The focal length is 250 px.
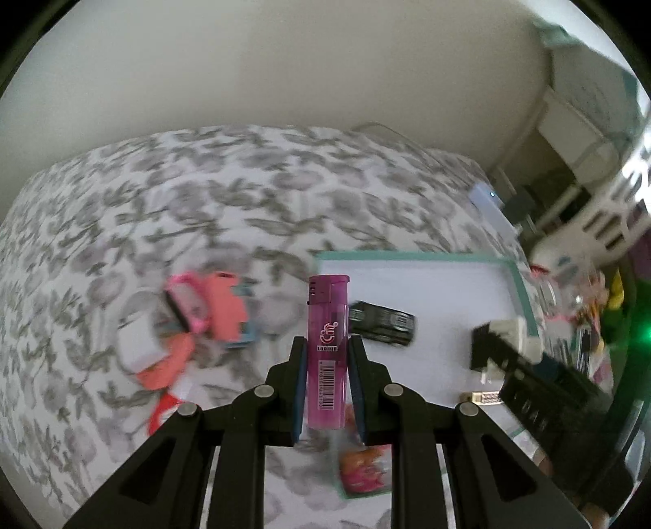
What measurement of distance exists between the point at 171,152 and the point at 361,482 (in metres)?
0.506

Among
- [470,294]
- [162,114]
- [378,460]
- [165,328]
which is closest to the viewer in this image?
[378,460]

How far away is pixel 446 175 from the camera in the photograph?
0.395 meters

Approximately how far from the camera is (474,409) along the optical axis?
6.1 centimetres

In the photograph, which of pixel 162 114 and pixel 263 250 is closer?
pixel 263 250

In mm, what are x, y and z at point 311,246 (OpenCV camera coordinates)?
(-14, -36, 278)

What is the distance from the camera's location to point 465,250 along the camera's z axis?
0.318 meters

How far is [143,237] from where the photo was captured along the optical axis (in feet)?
0.825

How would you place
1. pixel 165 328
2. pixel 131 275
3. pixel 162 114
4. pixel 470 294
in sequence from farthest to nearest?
pixel 162 114 > pixel 470 294 > pixel 131 275 > pixel 165 328

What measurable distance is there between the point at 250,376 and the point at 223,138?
37.4 cm

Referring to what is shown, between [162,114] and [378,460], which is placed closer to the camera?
[378,460]

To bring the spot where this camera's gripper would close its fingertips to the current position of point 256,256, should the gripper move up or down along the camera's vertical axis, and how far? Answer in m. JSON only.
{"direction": "up", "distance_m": 0.060}

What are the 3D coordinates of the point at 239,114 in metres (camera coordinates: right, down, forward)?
(-0.163, -0.314, 0.382)

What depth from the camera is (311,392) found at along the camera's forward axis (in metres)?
0.117

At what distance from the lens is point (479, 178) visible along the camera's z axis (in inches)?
16.58

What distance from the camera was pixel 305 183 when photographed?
1.054 feet

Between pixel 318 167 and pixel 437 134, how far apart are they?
30.8 cm

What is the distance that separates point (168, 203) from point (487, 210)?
498 mm

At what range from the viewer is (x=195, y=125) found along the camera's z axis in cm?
38.0

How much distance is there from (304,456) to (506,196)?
631 mm

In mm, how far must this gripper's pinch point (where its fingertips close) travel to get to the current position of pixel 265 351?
112

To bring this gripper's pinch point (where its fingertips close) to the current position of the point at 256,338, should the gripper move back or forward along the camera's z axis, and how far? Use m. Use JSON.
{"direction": "forward", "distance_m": 0.096}

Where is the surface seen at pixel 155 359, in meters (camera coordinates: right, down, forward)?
(-0.144, 0.068, 0.169)

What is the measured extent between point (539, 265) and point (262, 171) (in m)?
0.511

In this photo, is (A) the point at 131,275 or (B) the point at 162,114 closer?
(A) the point at 131,275

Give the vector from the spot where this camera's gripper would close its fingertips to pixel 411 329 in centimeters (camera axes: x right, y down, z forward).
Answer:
(8.2, 1.2, 9.0)

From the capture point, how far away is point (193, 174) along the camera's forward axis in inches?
12.10
